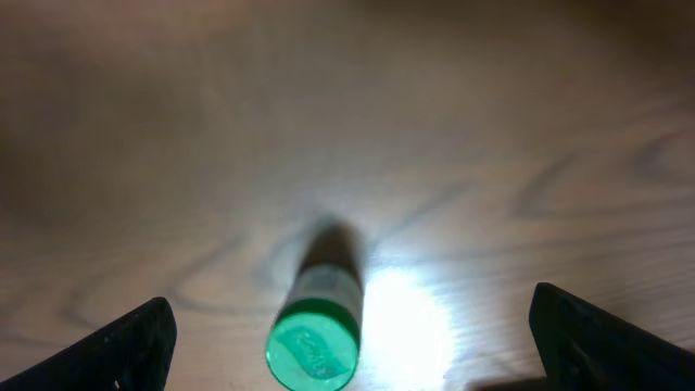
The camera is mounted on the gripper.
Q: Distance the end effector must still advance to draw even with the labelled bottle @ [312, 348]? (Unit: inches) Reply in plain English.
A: Along the gripper's pointing direction, the labelled bottle @ [312, 348] lies ahead of the fingertips by 4in.
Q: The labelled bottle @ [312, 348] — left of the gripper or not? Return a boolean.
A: true
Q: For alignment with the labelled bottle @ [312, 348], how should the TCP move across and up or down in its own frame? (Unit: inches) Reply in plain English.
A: The in-plane displacement from the gripper axis to the labelled bottle @ [312, 348] amounts to 1in left and 5in down.
